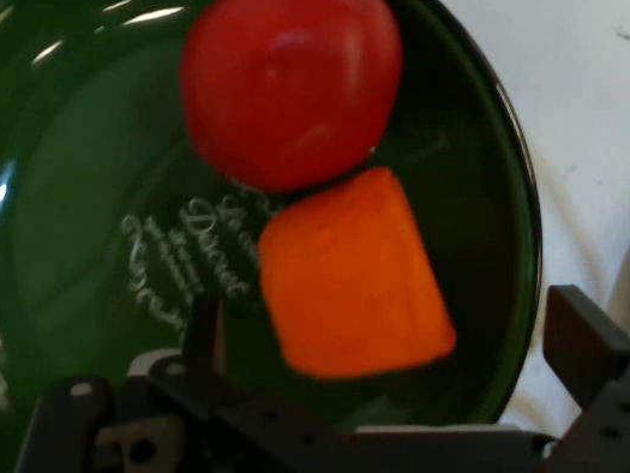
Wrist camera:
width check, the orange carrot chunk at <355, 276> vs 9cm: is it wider No.
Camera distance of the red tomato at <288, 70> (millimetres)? 199
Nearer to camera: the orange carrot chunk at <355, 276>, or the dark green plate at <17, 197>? orange carrot chunk
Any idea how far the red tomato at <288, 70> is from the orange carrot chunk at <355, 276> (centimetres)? 6.2
